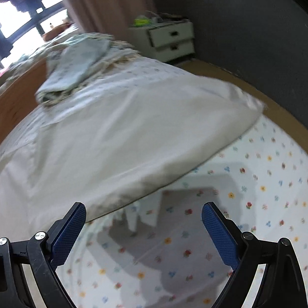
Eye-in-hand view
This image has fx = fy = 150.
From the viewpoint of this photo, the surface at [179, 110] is 9.2 inches away.
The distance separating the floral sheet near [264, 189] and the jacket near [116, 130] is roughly 9.2 inches.
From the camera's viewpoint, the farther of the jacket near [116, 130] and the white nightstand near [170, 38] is the white nightstand.
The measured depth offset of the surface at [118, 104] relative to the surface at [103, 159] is 2.5 inches.
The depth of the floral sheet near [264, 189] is 5.9 inches.
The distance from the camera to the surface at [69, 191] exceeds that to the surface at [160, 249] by 2.2 inches.
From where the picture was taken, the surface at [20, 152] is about 11.7 inches away.
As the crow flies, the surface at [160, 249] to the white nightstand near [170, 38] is 47.3 inches.
